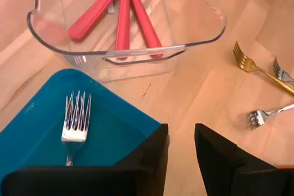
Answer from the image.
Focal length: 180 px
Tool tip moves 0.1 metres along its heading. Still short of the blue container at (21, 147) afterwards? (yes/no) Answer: no
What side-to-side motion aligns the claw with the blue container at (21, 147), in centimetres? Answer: 15.3 centimetres left
